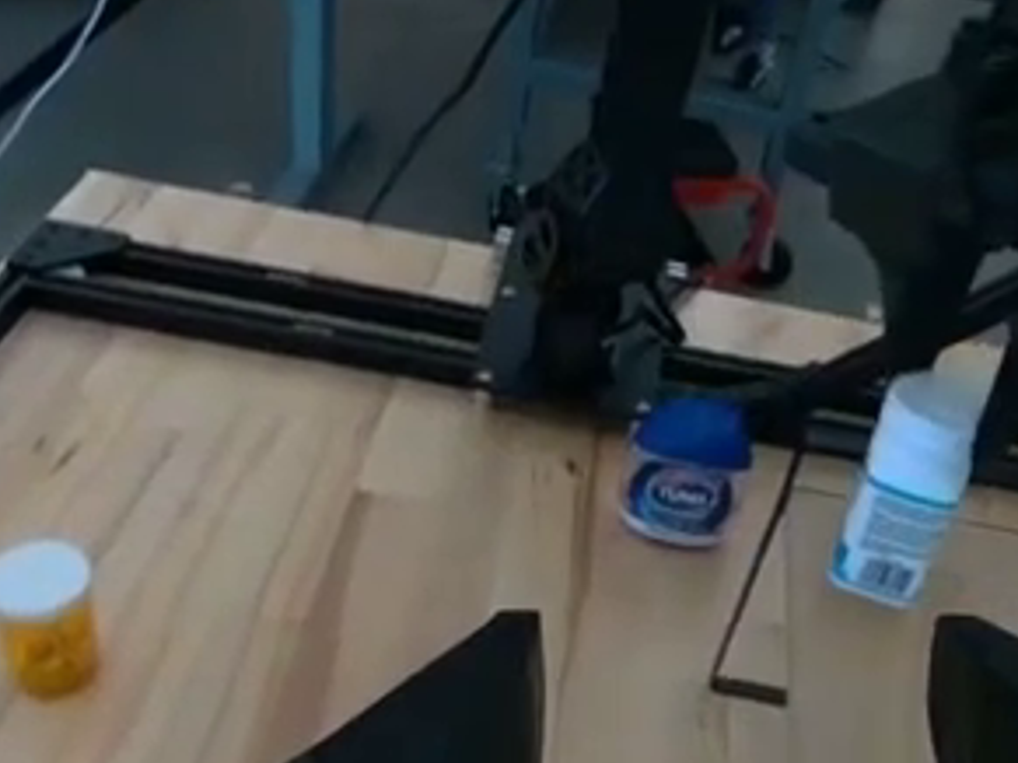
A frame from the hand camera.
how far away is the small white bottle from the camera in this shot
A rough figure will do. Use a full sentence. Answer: From where the picture was taken, the small white bottle is about 0.42 m away.
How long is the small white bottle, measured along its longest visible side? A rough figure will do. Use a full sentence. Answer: Taking its longest dimension, the small white bottle measures about 0.09 m.
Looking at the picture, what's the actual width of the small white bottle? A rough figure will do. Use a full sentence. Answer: The physical width of the small white bottle comes out to 0.04 m.
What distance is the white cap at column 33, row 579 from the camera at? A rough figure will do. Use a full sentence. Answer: The distance from the camera to the white cap at column 33, row 579 is 0.52 m.
